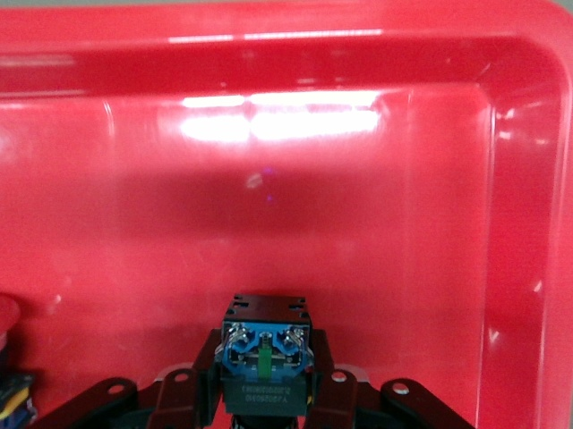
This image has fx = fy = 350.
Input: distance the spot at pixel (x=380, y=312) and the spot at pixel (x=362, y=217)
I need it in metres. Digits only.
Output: 0.048
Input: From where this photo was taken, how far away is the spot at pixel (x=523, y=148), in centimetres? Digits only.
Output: 14.5
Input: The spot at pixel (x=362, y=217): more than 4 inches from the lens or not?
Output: yes
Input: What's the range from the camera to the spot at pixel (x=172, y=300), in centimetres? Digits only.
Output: 16.1
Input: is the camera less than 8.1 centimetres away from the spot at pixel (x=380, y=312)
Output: no
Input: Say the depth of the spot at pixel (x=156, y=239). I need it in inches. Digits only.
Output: 6.1
